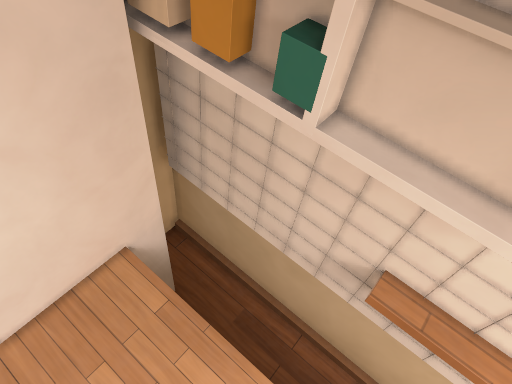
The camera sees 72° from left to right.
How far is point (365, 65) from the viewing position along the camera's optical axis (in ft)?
2.581

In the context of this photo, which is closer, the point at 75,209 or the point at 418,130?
the point at 418,130

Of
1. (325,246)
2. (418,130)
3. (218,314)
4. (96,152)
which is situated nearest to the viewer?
(418,130)

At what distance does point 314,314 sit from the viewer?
2.204 m

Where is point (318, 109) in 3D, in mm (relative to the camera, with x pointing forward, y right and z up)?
(814, 143, 189)

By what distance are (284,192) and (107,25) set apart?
82.1 cm

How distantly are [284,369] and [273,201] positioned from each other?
51.97 inches

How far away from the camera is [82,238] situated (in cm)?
137.1

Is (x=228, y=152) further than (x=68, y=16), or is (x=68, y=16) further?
(x=228, y=152)

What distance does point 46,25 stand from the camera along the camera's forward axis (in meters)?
0.832

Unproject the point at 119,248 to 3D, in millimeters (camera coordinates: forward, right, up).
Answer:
(1616, -622, -257)

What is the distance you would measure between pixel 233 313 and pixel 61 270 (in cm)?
131.9

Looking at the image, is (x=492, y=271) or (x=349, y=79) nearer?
(x=349, y=79)

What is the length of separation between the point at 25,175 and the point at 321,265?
1144 millimetres

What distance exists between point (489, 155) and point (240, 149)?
886 mm

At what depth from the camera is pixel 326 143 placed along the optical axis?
858mm

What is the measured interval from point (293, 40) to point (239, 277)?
6.585 ft

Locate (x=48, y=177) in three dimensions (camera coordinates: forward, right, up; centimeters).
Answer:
(108.2, -63.3, 4.4)

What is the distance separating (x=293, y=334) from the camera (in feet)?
7.826

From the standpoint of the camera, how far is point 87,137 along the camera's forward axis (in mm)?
1113

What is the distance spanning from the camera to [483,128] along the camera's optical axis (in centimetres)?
70.3

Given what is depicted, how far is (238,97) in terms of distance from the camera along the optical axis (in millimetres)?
1261

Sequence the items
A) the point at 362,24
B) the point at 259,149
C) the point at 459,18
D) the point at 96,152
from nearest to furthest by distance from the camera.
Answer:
1. the point at 459,18
2. the point at 362,24
3. the point at 96,152
4. the point at 259,149
